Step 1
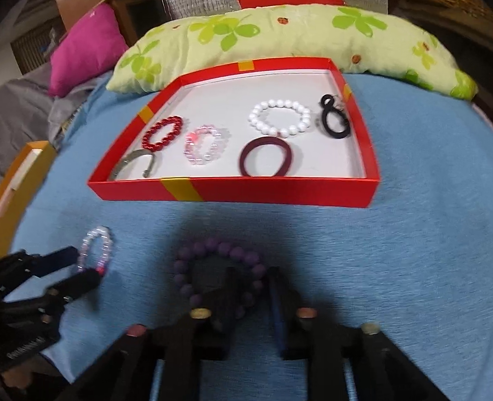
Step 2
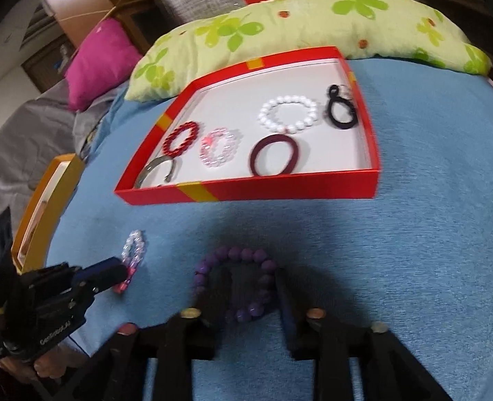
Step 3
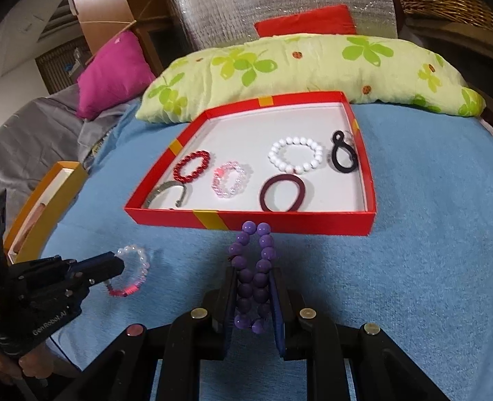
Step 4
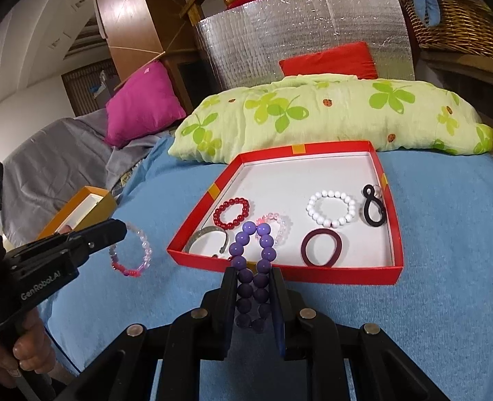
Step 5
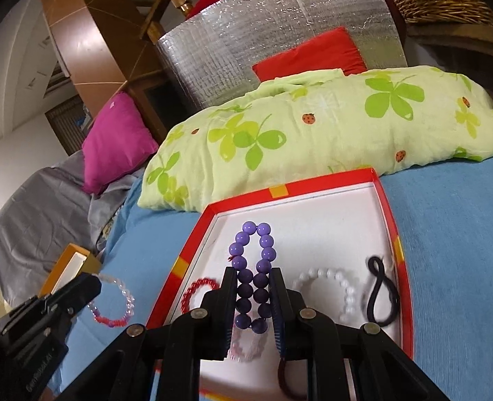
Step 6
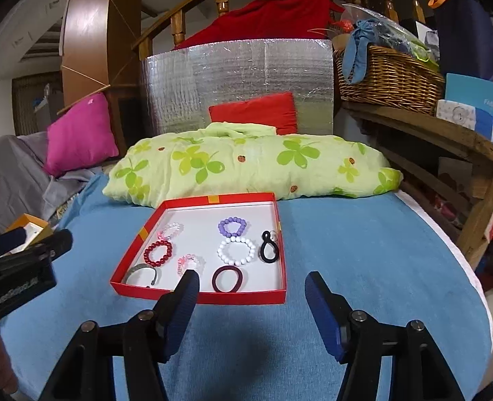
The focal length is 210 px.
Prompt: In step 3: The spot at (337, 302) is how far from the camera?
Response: 4.9 inches

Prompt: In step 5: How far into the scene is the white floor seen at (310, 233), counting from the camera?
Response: 9.4 inches

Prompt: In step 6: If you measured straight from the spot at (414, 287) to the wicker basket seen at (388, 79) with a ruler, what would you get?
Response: 24.8 inches

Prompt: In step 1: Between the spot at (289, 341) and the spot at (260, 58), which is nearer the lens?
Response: The spot at (289, 341)

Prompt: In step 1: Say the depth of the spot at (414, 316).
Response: 3.2 inches

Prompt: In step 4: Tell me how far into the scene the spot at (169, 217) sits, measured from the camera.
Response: 15.0 inches

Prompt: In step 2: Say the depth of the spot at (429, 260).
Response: 3.6 inches

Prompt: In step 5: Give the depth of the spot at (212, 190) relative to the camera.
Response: 14.7 inches

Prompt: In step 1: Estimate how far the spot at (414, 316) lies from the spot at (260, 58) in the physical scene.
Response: 15.3 inches

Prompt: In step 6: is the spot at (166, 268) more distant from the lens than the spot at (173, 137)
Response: No

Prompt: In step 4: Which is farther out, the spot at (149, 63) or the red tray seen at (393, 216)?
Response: The spot at (149, 63)

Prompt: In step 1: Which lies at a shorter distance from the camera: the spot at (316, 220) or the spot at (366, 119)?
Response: The spot at (316, 220)

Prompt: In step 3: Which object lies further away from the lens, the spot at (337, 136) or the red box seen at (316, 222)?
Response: The spot at (337, 136)

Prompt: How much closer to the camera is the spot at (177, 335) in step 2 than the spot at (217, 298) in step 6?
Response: 7.3 inches

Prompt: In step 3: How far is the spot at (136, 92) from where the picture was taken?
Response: 27.2 inches

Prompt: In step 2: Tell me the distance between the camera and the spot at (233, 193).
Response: 6.4 inches

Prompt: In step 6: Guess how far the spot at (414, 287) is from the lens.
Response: 9.0 inches

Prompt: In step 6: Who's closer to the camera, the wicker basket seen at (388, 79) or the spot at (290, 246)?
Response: The spot at (290, 246)

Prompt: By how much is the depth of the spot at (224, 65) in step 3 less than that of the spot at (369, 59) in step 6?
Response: 4.8 inches

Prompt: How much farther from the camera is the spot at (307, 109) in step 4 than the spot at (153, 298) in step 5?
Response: 4.1 inches

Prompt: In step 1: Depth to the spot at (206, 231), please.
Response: 5.8 inches

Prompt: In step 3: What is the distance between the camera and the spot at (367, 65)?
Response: 10.4 inches

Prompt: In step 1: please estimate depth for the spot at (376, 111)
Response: 8.1 inches

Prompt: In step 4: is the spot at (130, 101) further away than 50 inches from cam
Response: No

